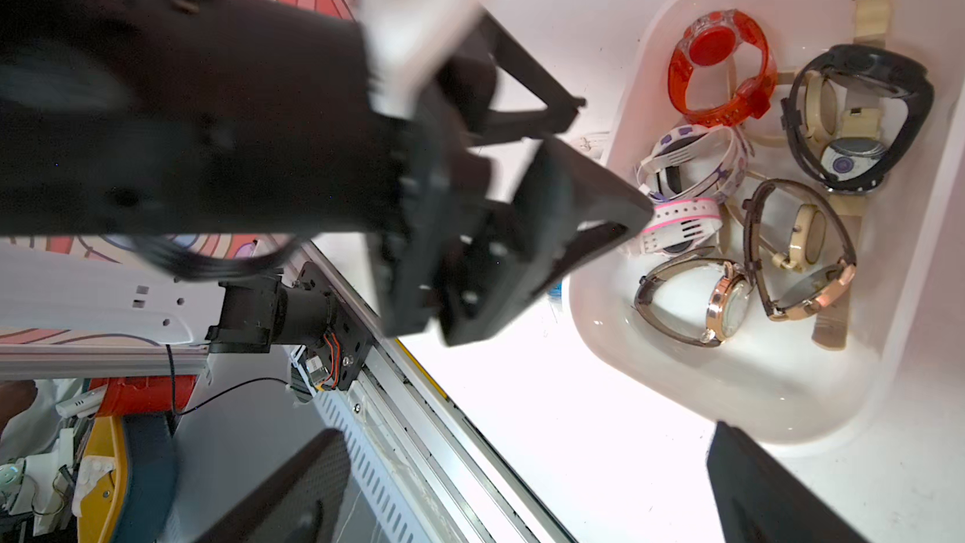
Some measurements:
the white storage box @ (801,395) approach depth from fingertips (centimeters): 9.7
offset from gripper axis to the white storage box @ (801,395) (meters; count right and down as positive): [+0.151, +0.091]
